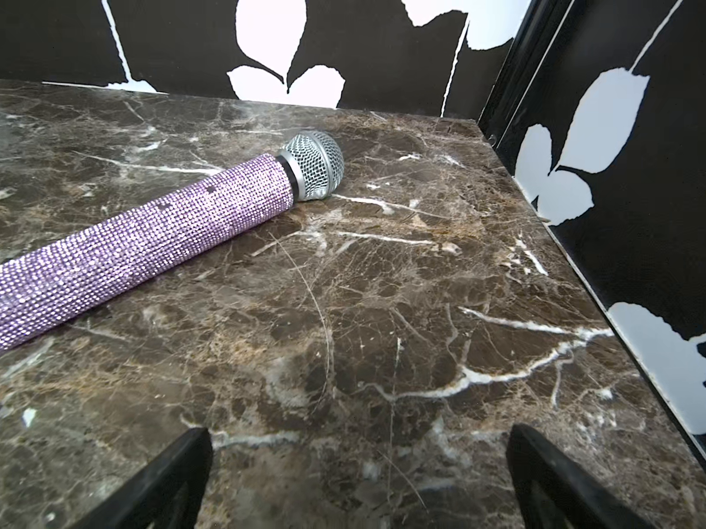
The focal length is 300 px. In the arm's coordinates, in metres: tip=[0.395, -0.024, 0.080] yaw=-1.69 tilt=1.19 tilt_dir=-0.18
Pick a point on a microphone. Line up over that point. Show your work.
Microphone: at (119, 247)
Where the gripper would land: (335, 480)
Error right in the picture ≈ -0.131 m
Error up in the picture ≈ 0.094 m
Picture right, in the arm's axes = (cos(yaw), sin(yaw)) = (cos(-1.69), sin(-1.69)) = (-0.119, -0.993)
Picture up, in the arm's axes = (-sin(yaw), cos(yaw)) = (0.993, -0.119)
Move = error right × picture right + error up × picture up = -0.131 × (-0.119, -0.993) + 0.094 × (0.993, -0.119) = (0.109, 0.119) m
Goal = tip + move = (0.395, -0.024) + (0.109, 0.119) = (0.504, 0.095) m
Distance to move = √(0.109² + 0.119²) = 0.161 m
Lined up already (within 0.02 m)? 0.161 ≥ 0.02, so no
